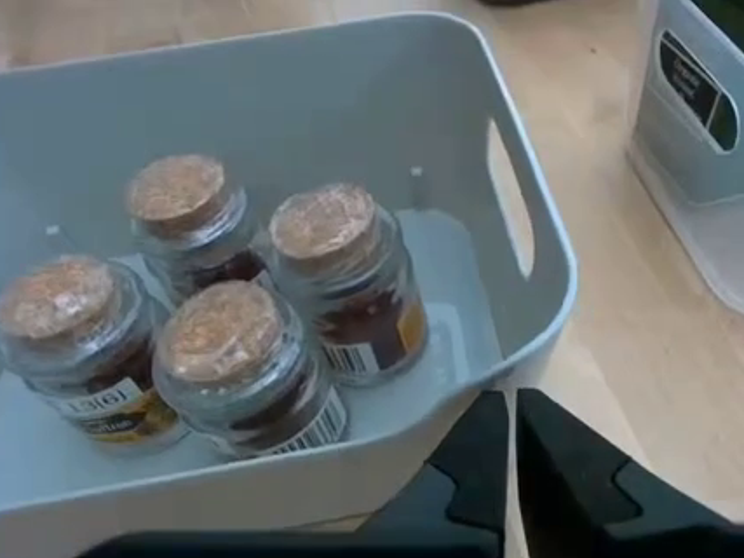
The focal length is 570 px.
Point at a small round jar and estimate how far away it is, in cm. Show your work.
Location: (239, 372)
Edges: (179, 411), (306, 347)
Apparent span = √((306 - 179)² + (411 - 347)²) = 142 px
Actual span ≈ 3.3 cm
Distance = focal length · actual span / apparent span = 570 · 3.3 / 142 = 13.2 cm
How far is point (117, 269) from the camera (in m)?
0.16
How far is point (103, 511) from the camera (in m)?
0.12
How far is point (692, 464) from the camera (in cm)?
17.1
